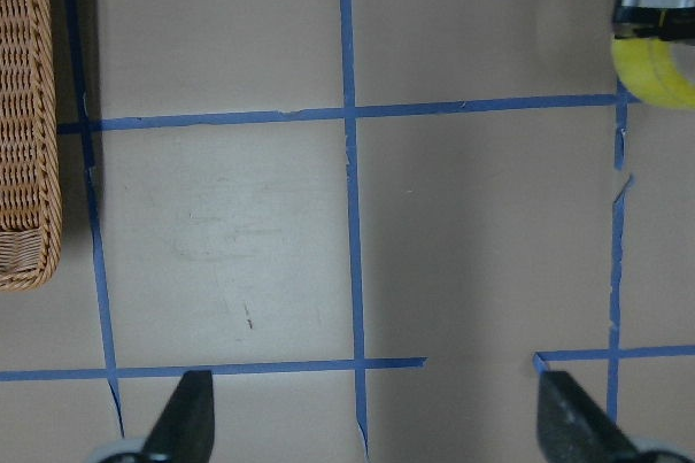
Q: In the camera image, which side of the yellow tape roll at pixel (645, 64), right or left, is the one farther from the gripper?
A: right
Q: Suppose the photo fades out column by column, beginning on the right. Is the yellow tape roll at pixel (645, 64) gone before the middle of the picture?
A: yes
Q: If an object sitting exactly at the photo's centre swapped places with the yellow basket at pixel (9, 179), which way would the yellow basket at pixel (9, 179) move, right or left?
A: right
